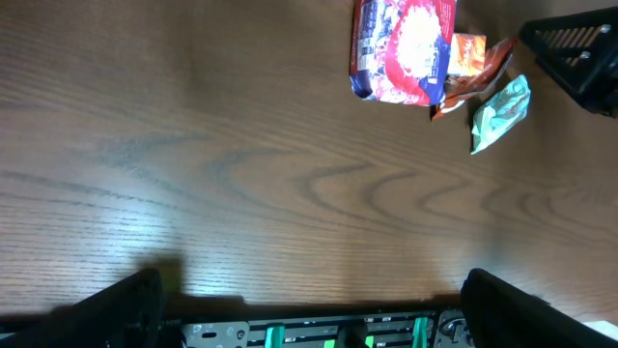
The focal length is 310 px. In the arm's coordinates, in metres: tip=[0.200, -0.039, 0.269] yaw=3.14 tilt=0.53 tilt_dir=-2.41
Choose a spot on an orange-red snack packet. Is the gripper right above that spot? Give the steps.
Orange-red snack packet: at (462, 86)
Going straight down, the gripper lands at: (210, 178)
Error right in the image ≈ 0.336 m
Error up in the image ≈ 0.121 m
Image right, in the arm's axes = (cos(yaw), sin(yaw)) = (cos(3.14), sin(3.14)) = (-1.000, 0.002)
Image up, in the arm's axes = (-sin(yaw), cos(yaw)) = (-0.002, -1.000)
Move = error right × image right + error up × image up = 0.336 × (-1.000, 0.002) + 0.121 × (-0.002, -1.000) = (-0.336, -0.120) m
Target = tip + move = (0.200, -0.039) + (-0.336, -0.120) = (-0.136, -0.159) m
Length of the move = √((-0.336)² + (-0.120)²) = 0.357 m
Lined up (within 0.02 m)? 0.357 ≥ 0.02, so no
